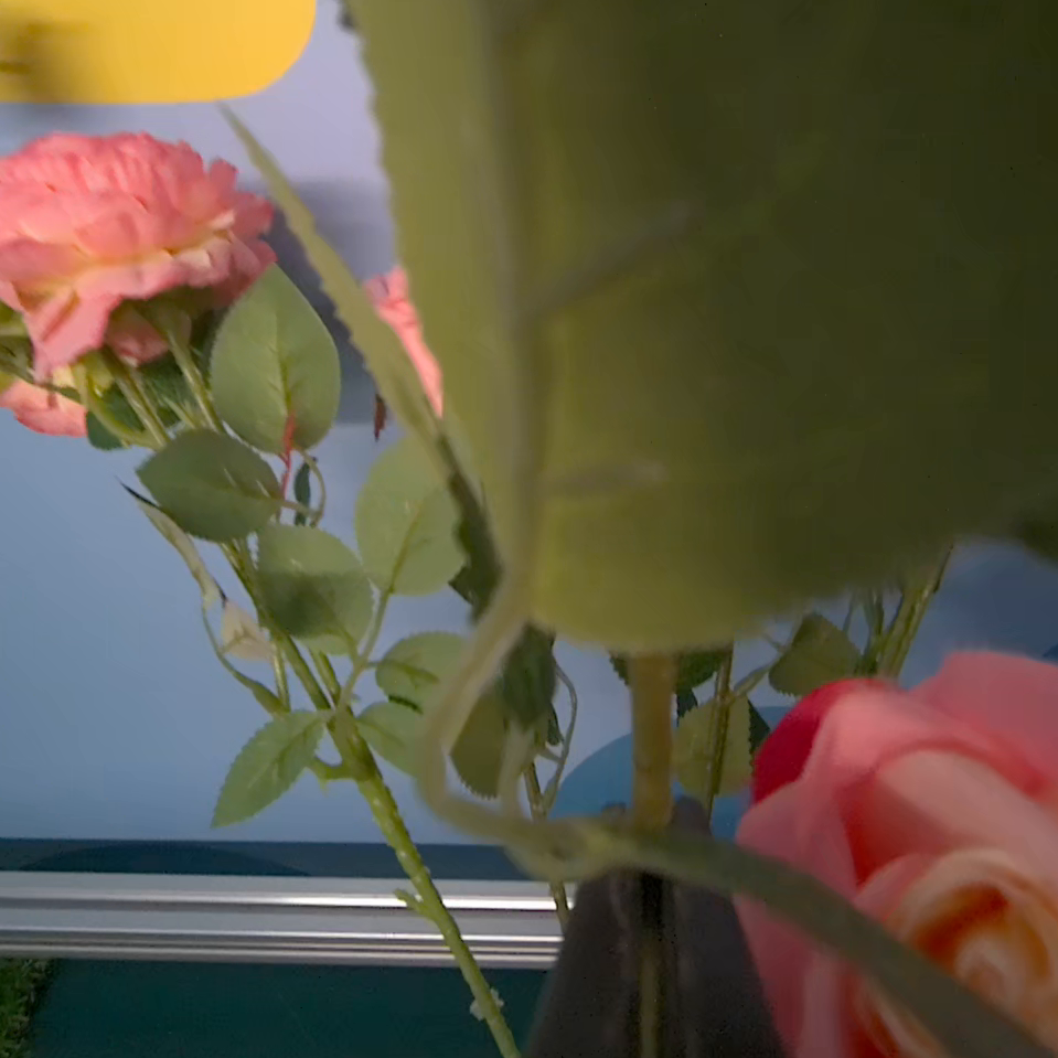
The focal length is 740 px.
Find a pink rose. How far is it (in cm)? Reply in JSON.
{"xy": [102, 222], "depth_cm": 18.5}
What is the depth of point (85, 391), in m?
0.204
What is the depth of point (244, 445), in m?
0.205
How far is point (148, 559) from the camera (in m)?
0.375
